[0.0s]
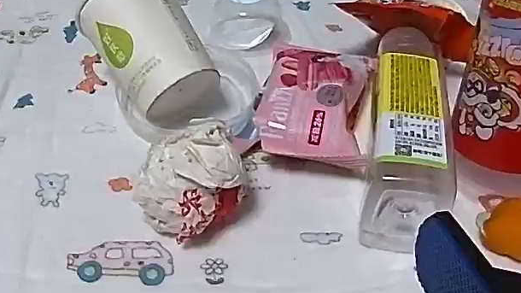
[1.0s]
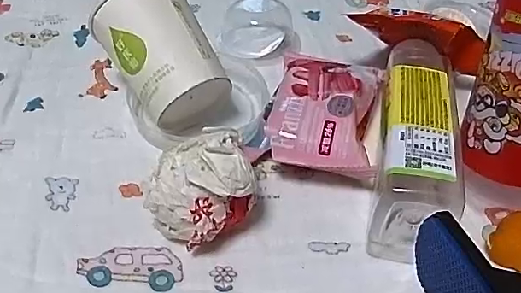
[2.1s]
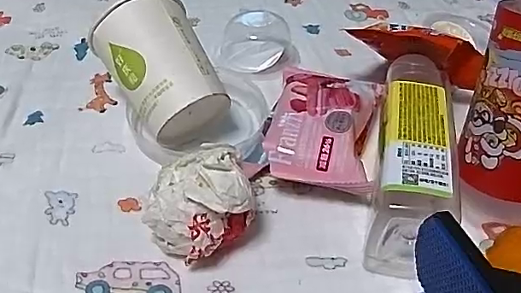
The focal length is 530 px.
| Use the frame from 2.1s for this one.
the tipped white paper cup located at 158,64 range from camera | 31.7 cm |
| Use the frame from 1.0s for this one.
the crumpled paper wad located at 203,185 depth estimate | 24.4 cm |
